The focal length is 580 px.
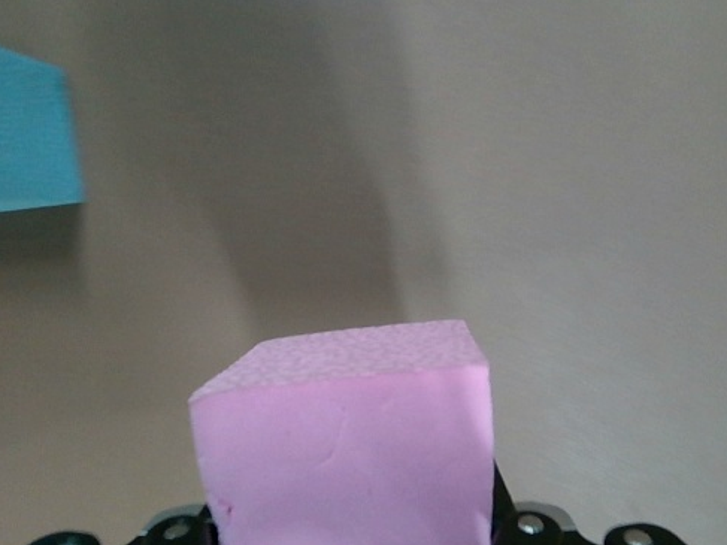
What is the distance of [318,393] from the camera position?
11.5 cm

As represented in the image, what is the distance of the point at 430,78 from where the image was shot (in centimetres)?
24.4

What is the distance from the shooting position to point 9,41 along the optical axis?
26.4 cm

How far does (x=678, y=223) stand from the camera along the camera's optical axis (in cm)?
23.8

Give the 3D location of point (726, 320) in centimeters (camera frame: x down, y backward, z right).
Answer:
(2.1, -24.0, 15.8)

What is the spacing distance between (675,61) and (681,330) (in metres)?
0.115

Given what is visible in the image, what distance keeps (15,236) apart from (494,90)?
8.87 inches

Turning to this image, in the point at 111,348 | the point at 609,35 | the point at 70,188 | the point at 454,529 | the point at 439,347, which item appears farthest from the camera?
the point at 111,348

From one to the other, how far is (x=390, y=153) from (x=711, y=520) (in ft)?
0.719

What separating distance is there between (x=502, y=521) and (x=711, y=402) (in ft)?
0.592

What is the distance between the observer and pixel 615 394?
25.0 cm

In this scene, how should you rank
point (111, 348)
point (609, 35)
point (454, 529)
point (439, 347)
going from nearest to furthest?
1. point (454, 529)
2. point (439, 347)
3. point (609, 35)
4. point (111, 348)

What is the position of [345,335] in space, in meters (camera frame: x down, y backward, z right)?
(0.019, -0.178, -0.005)

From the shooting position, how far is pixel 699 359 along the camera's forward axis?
24.4cm

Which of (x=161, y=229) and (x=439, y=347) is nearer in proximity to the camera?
(x=439, y=347)

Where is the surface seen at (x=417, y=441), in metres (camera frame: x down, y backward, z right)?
(0.033, -0.114, 0.011)

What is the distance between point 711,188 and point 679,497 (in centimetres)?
13.9

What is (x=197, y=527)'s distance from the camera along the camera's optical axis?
0.389ft

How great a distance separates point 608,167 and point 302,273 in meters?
0.141

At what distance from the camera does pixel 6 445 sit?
28.7cm

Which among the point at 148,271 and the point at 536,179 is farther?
the point at 148,271

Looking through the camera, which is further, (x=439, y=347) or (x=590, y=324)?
(x=590, y=324)

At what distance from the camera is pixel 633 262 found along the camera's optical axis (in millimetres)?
242
